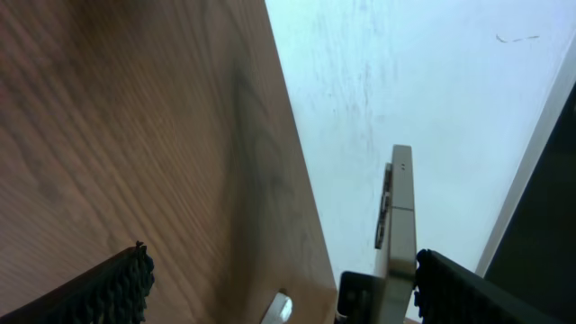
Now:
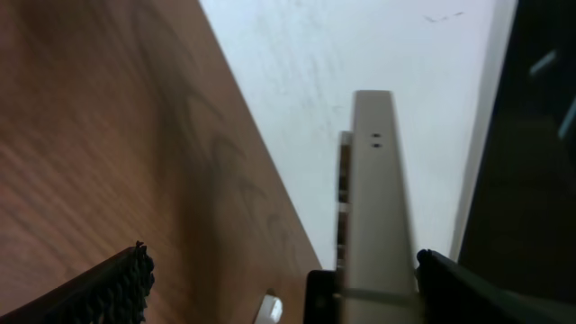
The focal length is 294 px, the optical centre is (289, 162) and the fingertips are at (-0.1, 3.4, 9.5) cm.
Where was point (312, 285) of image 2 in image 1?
[345, 283]
